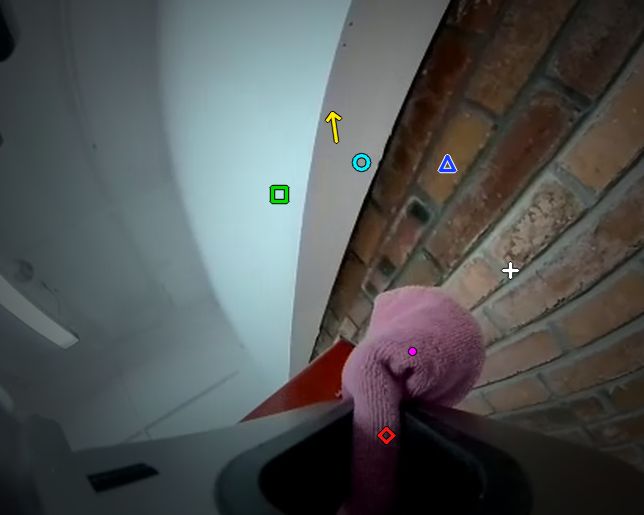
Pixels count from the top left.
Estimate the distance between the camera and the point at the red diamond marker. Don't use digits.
Eight centimetres

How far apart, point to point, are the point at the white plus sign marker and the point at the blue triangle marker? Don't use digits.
Fourteen centimetres

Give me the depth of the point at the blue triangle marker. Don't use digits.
Twenty-three centimetres

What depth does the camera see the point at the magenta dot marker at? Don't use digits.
Nine centimetres

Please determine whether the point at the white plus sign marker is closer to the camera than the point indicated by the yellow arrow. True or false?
False

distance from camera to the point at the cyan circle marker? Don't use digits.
Twenty-three centimetres

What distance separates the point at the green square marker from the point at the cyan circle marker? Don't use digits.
Ten centimetres

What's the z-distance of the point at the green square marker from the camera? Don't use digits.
Twenty-seven centimetres

